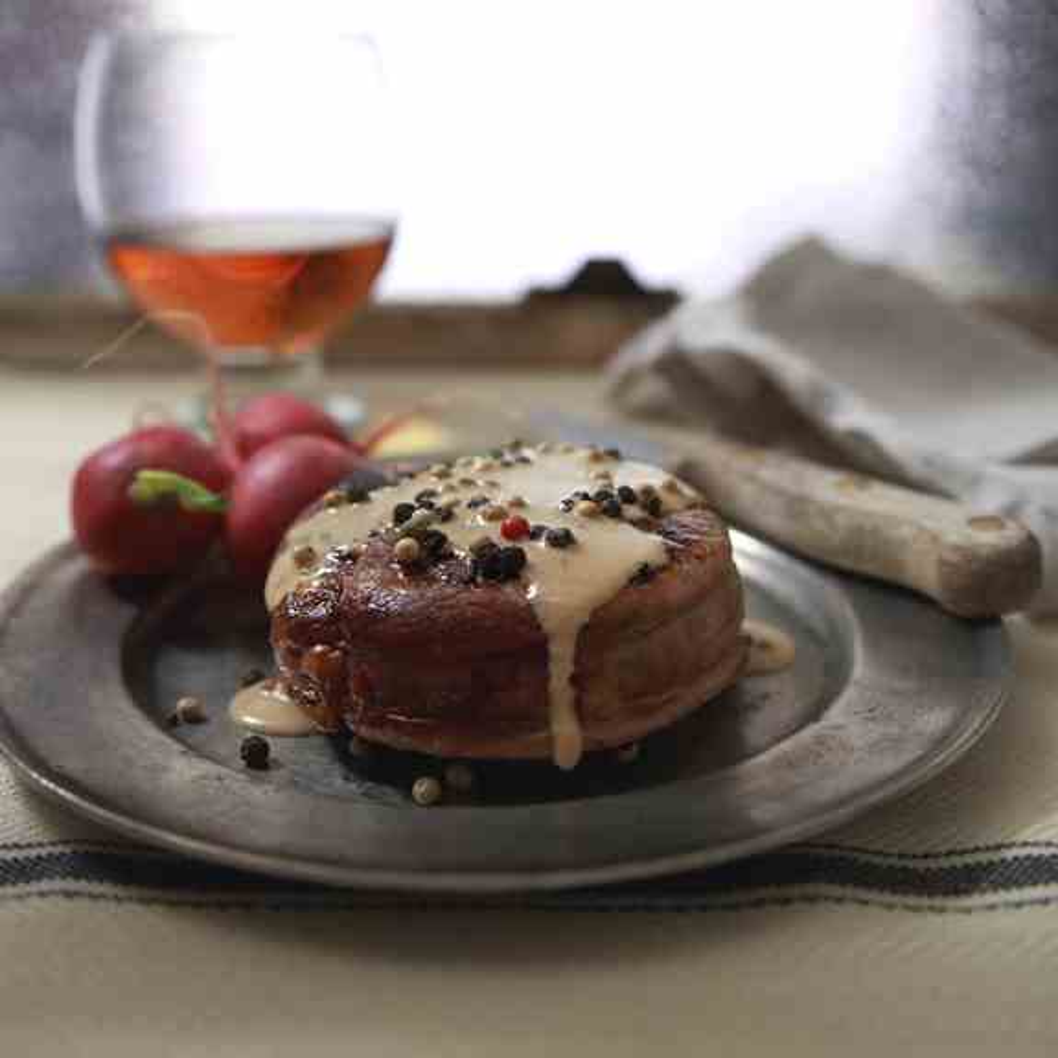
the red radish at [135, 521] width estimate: 32 mm.
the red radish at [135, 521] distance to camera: 500 mm.
